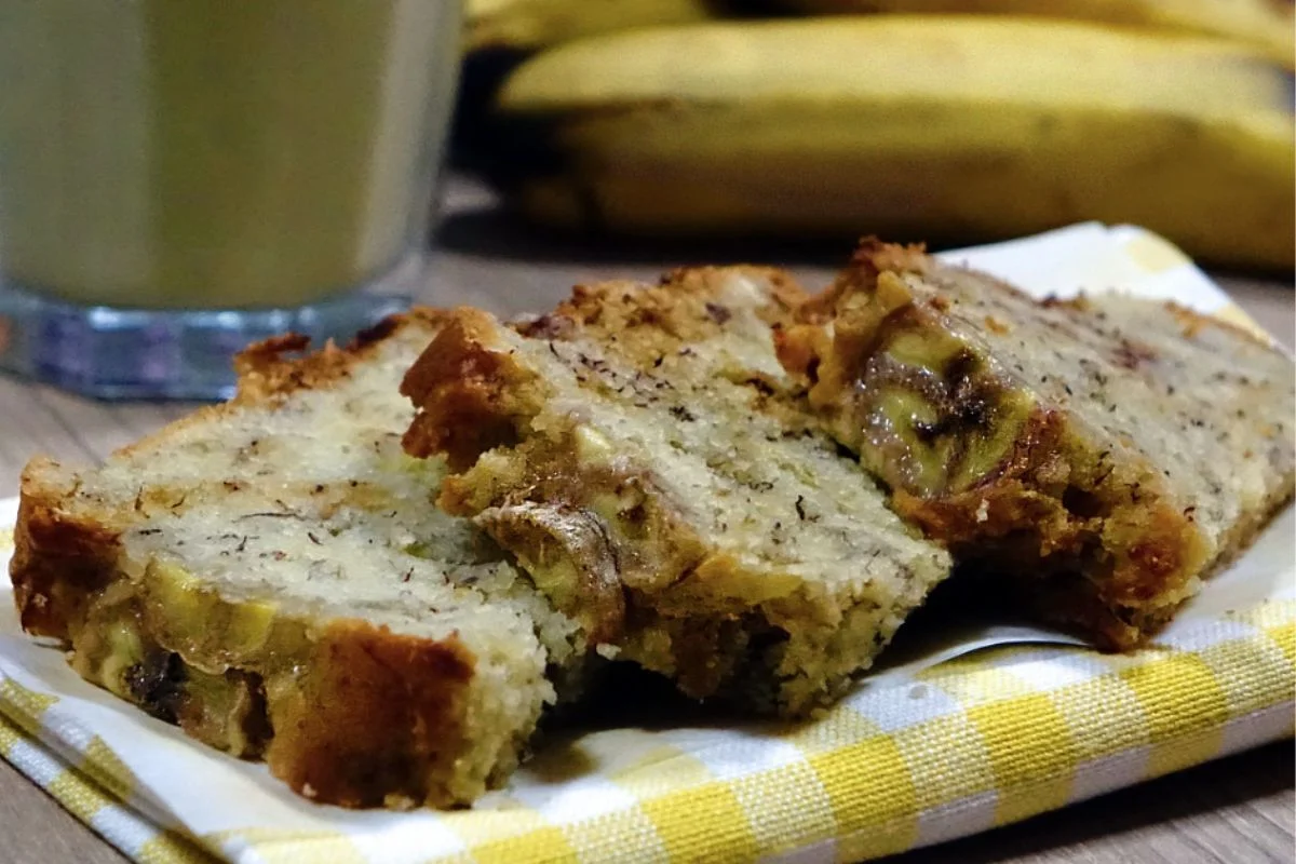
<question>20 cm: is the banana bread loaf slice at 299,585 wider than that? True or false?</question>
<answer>False.</answer>
